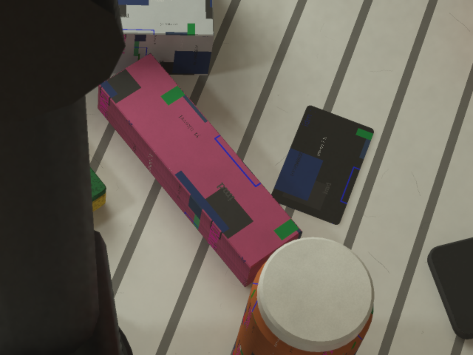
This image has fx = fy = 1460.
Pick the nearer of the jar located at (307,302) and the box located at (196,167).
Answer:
jar
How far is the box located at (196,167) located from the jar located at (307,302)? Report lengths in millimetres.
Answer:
187
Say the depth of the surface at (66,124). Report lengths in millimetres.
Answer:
596
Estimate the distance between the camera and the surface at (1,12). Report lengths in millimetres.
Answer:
464
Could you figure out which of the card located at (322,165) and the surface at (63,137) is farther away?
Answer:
card located at (322,165)
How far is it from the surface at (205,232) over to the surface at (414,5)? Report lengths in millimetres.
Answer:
265
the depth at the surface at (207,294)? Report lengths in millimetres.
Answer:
1023
